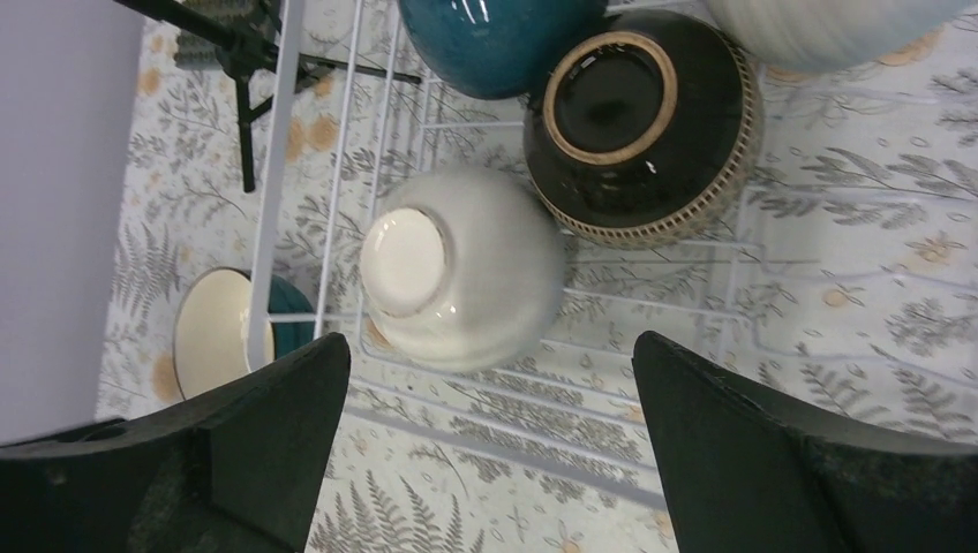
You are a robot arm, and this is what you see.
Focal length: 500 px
Give your best guess for how wide the dark brown bowl @ (x=642, y=133) is. [inches] Round it. Use a full sentence. Answer: The dark brown bowl @ (x=642, y=133) is roughly 4 in across.
What gripper opening do I need for the white bowl @ (x=463, y=244), in inches? Round it. Use a full sentence. Answer: The span of the white bowl @ (x=463, y=244) from edge to edge is 4 in.
quick check: the dark brown bowl @ (x=642, y=133) or the white bowl @ (x=463, y=244) closer to cam? Use a full sentence. Answer: Out of the dark brown bowl @ (x=642, y=133) and the white bowl @ (x=463, y=244), closest to the camera is the dark brown bowl.
Tell me the distance from the camera to the rack. [inches] Round it. Use a full sentence. Answer: Measured from the camera, the rack is 14 in away.
